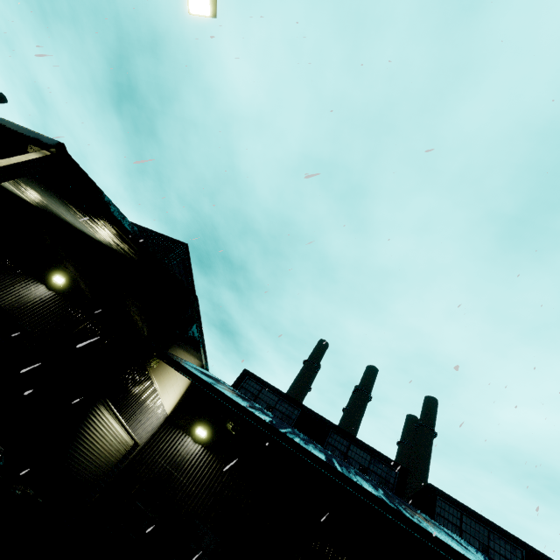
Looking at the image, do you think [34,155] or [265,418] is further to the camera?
[265,418]

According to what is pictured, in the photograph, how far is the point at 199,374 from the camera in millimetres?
9453

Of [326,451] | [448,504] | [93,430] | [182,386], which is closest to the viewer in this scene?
[93,430]

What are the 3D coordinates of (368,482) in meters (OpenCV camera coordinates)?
(3.00, 6.84, 9.45)

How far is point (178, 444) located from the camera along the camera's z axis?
12.4 meters

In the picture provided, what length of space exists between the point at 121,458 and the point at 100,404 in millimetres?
4071

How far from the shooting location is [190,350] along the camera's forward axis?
490 inches

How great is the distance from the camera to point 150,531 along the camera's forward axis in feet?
33.7

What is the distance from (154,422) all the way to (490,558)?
13919 mm

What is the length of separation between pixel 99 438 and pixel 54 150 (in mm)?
9531

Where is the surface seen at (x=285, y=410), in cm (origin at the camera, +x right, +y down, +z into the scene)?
(35, 796, 1703)

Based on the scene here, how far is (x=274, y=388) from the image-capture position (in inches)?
703

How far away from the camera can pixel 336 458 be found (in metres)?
11.4

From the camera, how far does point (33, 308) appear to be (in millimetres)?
9773

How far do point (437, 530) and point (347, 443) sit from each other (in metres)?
8.53

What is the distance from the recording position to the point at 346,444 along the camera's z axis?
16.0 meters

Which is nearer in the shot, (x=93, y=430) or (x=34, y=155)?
(x=34, y=155)

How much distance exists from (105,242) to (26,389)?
17.6 feet

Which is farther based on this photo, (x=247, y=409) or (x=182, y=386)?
(x=182, y=386)

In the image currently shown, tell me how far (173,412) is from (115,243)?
27.8 feet

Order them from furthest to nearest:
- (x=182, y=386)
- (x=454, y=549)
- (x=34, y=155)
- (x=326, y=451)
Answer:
(x=182, y=386), (x=326, y=451), (x=454, y=549), (x=34, y=155)

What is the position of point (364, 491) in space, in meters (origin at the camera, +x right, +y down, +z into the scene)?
(2.02, 5.05, 6.69)

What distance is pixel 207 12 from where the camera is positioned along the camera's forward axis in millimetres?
6547
